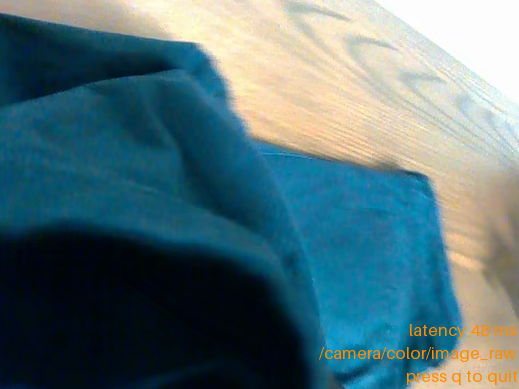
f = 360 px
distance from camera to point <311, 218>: 34.0 cm
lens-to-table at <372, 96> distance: 43.7 cm
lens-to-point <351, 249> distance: 36.0 cm
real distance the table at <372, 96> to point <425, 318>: 26.8 cm
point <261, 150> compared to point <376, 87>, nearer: Point <261, 150>
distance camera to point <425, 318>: 39.8 cm
